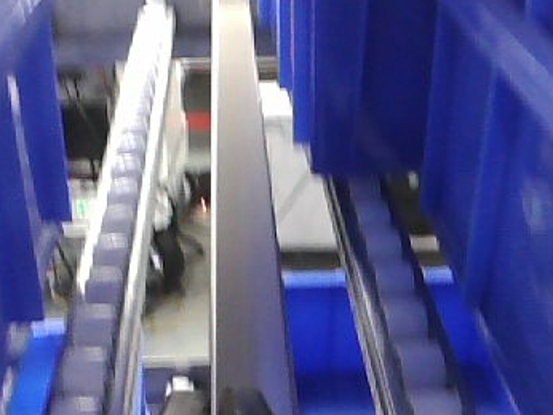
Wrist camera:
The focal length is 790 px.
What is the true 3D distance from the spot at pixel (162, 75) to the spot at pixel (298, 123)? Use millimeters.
268 mm
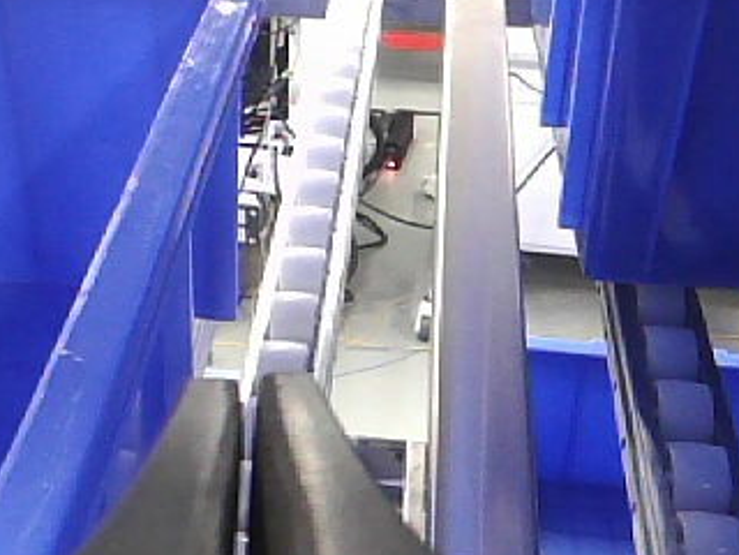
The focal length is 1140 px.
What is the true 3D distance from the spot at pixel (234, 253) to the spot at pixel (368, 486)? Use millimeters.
408 mm
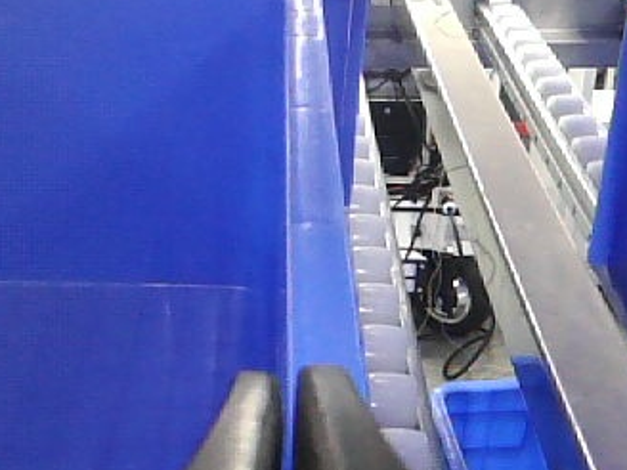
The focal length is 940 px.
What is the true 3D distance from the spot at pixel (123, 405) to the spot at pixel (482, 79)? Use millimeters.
386 mm
